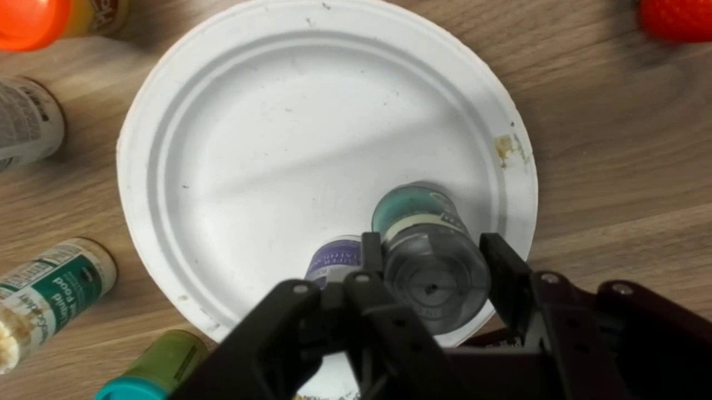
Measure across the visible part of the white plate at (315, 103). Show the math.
True span ≈ 20.3 cm
Edges: (121, 202), (508, 96)
Apparent span = √((508 - 121)² + (202 - 96)²) = 401 px
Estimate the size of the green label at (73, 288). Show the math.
True span ≈ 3.1 cm
Edges: (49, 304), (97, 273)
Apparent span = √((97 - 49)² + (304 - 273)²) = 57 px
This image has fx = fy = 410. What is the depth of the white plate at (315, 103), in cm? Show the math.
Depth = focal length × true span / apparent span = 410 × 20.3 / 401 = 20.8 cm
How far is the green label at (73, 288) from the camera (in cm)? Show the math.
Depth = focal length × true span / apparent span = 410 × 3.1 / 57 = 22.3 cm
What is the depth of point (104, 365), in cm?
29.7
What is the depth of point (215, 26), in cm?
18.3
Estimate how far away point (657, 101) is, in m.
0.194
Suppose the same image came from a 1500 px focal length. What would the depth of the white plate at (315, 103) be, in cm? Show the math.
Depth = focal length × true span / apparent span = 1500 × 20.3 / 401 = 75.9 cm
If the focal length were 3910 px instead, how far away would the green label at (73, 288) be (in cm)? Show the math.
Depth = focal length × true span / apparent span = 3910 × 3.1 / 57 = 212.6 cm
